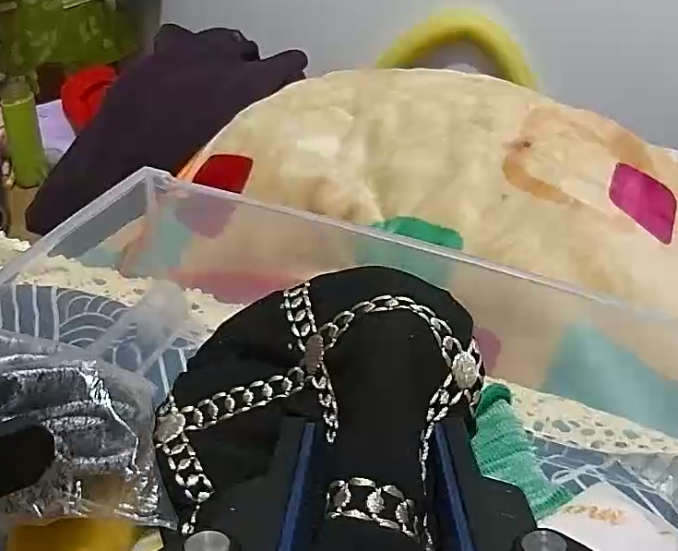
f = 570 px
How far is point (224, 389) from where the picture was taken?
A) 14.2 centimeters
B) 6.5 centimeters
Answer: A)
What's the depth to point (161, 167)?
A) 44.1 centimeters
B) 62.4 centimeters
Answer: B)
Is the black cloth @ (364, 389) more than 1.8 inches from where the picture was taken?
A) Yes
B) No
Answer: A)
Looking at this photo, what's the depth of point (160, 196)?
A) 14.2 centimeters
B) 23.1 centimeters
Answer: B)
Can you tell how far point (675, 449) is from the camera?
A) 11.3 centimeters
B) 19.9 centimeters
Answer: B)
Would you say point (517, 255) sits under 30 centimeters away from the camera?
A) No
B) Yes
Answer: A)
